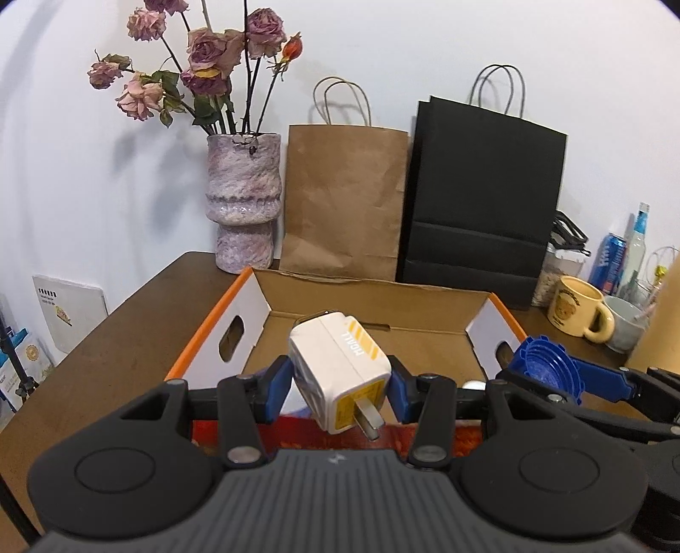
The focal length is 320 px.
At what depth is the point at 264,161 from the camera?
0.461 m

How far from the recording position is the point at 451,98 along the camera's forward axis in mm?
475

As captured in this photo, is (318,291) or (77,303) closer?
(318,291)

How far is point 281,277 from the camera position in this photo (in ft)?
1.321

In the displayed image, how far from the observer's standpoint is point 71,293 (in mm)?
734

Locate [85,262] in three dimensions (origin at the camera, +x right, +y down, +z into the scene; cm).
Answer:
(-72.5, -6.1, 69.5)

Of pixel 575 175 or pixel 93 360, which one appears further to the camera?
pixel 575 175

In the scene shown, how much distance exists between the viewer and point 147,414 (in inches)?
3.00

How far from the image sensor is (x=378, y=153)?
48.3cm

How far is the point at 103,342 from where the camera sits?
324 mm

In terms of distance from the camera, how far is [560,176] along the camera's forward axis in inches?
16.07

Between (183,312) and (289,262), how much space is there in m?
0.214

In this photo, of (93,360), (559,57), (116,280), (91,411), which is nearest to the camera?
(91,411)

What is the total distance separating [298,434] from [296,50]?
0.377m

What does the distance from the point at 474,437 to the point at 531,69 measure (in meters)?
0.637

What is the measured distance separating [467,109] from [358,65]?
213 millimetres

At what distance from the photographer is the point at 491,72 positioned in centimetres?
44.1

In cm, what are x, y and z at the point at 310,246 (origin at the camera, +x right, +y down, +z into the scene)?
(-4.8, -6.5, 55.4)

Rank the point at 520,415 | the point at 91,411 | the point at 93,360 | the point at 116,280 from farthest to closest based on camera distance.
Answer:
1. the point at 116,280
2. the point at 93,360
3. the point at 91,411
4. the point at 520,415

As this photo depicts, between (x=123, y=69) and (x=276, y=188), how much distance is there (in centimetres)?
37.3

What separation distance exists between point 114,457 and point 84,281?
97.8 centimetres

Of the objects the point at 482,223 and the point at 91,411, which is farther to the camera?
the point at 482,223

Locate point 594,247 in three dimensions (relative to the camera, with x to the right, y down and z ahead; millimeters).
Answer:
(602, -85, 563)
